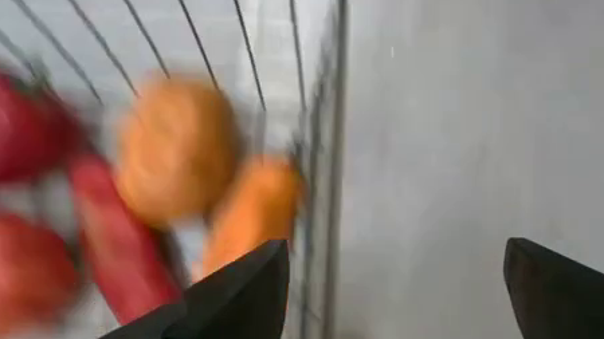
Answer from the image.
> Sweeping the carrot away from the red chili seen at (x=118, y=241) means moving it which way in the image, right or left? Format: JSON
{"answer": "right"}
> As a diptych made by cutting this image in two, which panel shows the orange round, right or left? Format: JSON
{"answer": "left"}
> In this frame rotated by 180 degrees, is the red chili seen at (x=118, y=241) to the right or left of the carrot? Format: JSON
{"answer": "right"}
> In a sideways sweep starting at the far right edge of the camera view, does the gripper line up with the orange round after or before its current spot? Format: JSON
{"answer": "after"}
